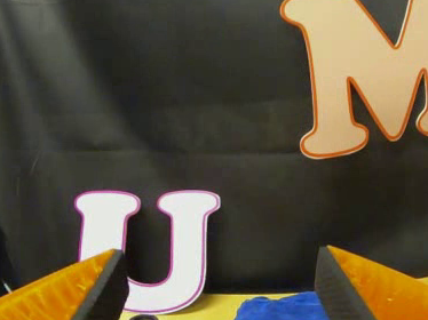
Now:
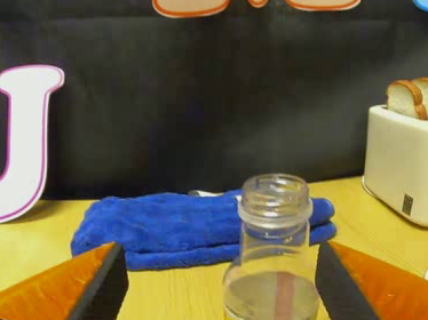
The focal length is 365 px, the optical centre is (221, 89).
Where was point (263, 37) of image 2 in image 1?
[398, 162]
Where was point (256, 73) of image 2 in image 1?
[393, 193]
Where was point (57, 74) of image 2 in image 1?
[214, 199]
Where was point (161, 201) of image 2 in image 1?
[303, 301]
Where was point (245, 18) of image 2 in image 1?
[382, 149]
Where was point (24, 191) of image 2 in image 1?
[186, 291]
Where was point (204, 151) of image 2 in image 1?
hidden
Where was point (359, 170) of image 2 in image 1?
out of view
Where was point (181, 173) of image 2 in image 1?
hidden
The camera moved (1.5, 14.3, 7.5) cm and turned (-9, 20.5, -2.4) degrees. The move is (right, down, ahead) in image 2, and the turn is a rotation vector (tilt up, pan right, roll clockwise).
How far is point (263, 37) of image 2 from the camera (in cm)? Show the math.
Same point in image 1: (398, 162)
Lens distortion: too large to triangulate
Estimated depth ≈ 56.3 cm
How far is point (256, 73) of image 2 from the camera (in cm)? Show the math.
Same point in image 1: (393, 193)
Lens distortion: too large to triangulate
Estimated depth ≈ 57.6 cm
